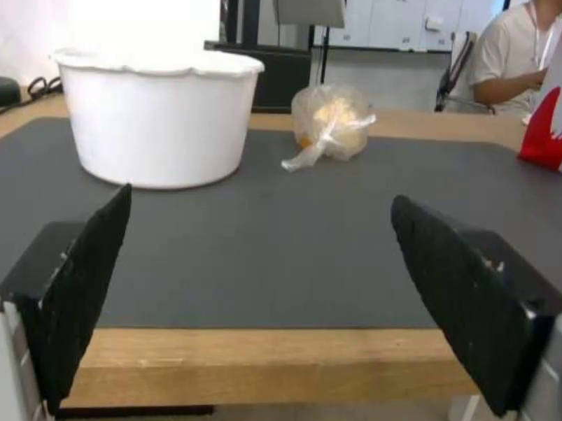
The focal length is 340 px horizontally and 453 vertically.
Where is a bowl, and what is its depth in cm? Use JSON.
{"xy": [157, 120], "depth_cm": 29.8}
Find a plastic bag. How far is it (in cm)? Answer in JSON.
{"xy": [329, 124], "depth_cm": 42.9}
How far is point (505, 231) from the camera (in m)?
0.311
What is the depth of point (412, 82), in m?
3.072
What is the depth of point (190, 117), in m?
0.304
